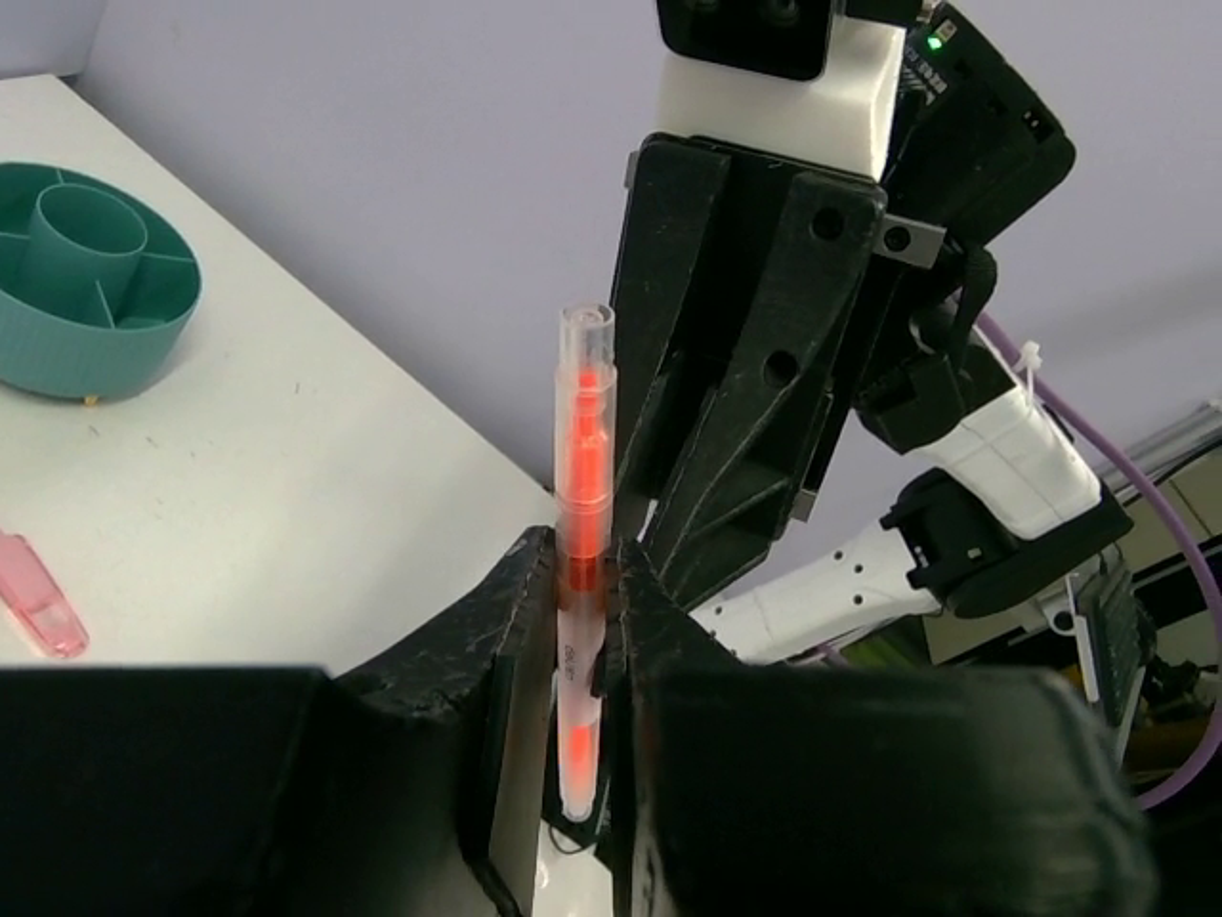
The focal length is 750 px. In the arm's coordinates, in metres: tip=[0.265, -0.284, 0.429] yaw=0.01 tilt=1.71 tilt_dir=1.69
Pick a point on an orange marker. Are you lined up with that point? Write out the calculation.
Orange marker: pixel (587, 325)
Going straight down, the gripper lands: below the image
Error right in the image ≈ -0.029 m
Error up in the image ≈ 0.002 m
Image right, in the arm's axes = (cos(yaw), sin(yaw)) = (cos(0.01), sin(0.01)) = (1.000, 0.010)
Image up, in the arm's axes = (-sin(yaw), cos(yaw)) = (-0.010, 1.000)
Move = error right × image right + error up × image up = -0.029 × (1.000, 0.010) + 0.002 × (-0.010, 1.000) = (-0.029, 0.002) m
Target = tip + move = (0.265, -0.284) + (-0.029, 0.002) = (0.236, -0.282) m
Distance to move = √((-0.029)² + 0.002²) = 0.029 m
Lined up (within 0.02 m)? 0.029 ≥ 0.02, so no
